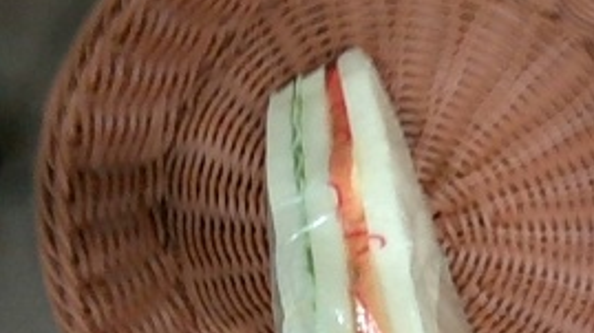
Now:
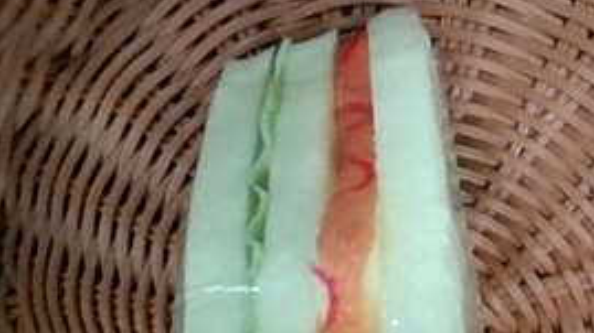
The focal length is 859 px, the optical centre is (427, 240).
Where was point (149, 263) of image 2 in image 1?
[249, 214]
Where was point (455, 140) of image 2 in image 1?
[399, 111]
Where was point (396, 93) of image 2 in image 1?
[355, 94]
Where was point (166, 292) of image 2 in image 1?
[260, 227]
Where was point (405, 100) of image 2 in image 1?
[360, 96]
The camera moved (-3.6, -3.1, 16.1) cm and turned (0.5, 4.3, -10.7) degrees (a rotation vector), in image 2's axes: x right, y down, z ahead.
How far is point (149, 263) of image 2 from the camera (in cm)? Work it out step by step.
In image 1: (249, 214)
Lens distortion: small
With the camera's turn undone = (249, 214) rotated by (-0.5, -4.3, 10.7) degrees = (188, 182)
Shift in y = 182 - 263 = -81 px
Pixels from centre = 182 - 240 = -58 px
Depth = (focal length * move down - pixels from centre * move ahead) / shift = (859 * (-3.1) - (-58) * 16.1) / (-81) = (-2662.9 - (-933.8)) / (-81) = -1729.1 / (-81) = 21.3 cm
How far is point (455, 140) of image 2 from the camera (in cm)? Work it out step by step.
In image 1: (399, 111)
Lens distortion: small
With the camera's turn undone = (399, 111) rotated by (-0.5, -4.3, 10.7) degrees = (359, 109)
Shift in x = 359 - 455 = -96 px
Pixels from centre = 359 - 427 = -68 px
Depth = (focal length * move right - pixels from centre * move ahead) / shift = (859 * (-3.6) - (-68) * 16.1) / (-96) = (-3092.4 - (-1094.8)) / (-96) = -1997.6 / (-96) = 20.8 cm
